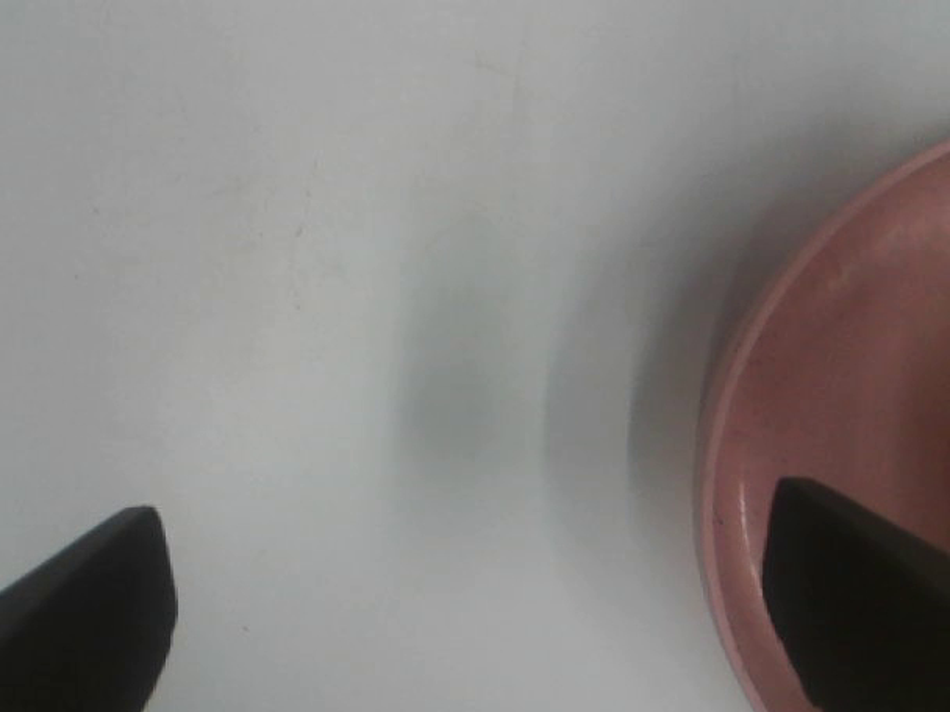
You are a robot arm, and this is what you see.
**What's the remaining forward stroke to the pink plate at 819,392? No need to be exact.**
Around 0.11 metres forward.

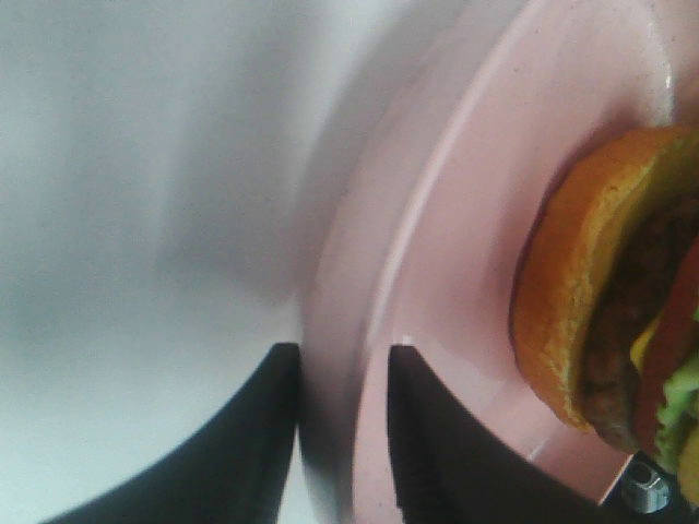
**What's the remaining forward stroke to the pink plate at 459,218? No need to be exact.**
Around 0.04 metres forward.

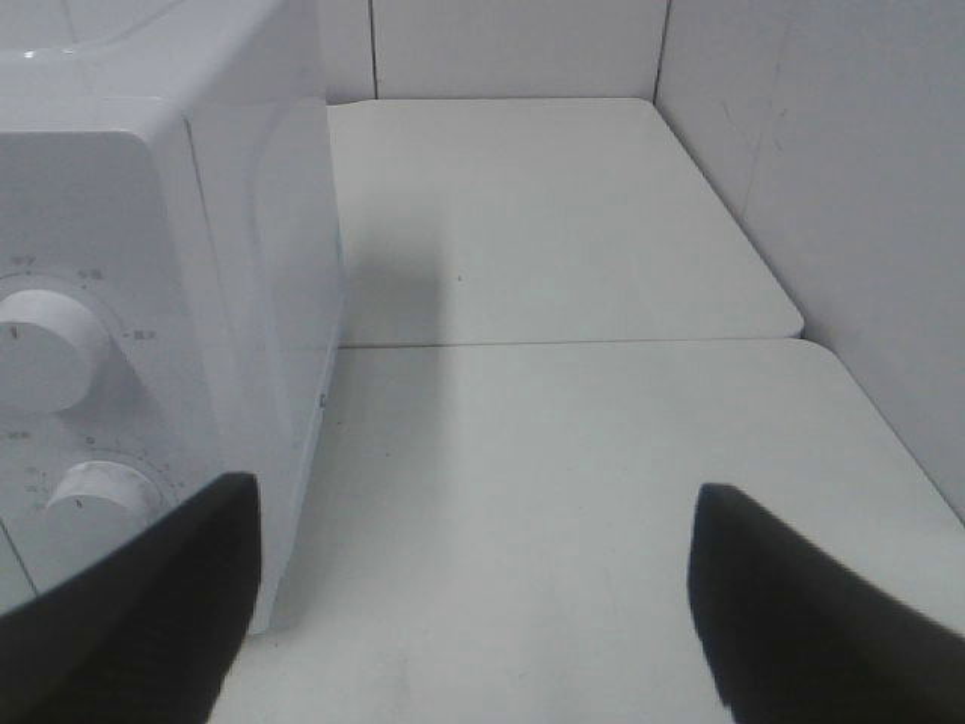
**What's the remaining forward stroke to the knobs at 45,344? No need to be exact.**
Around 0.12 metres forward.

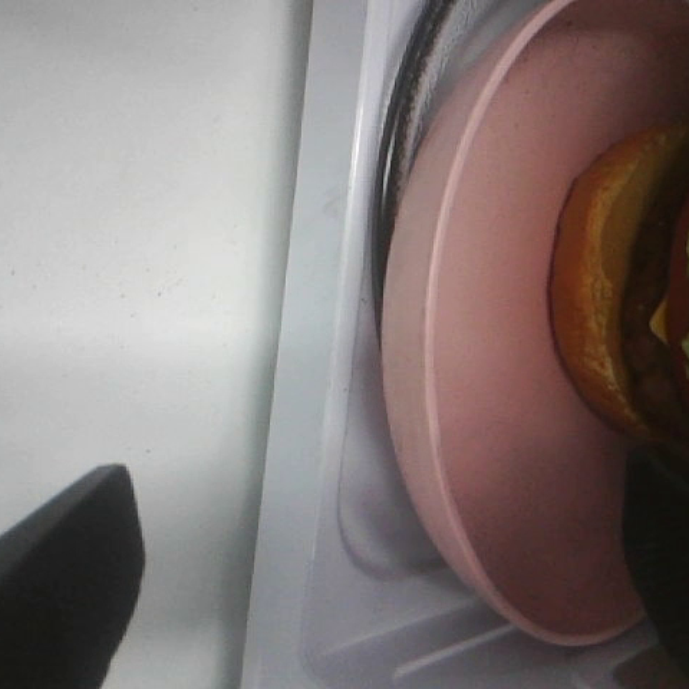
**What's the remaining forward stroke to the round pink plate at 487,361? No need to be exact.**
Around 0.10 metres forward.

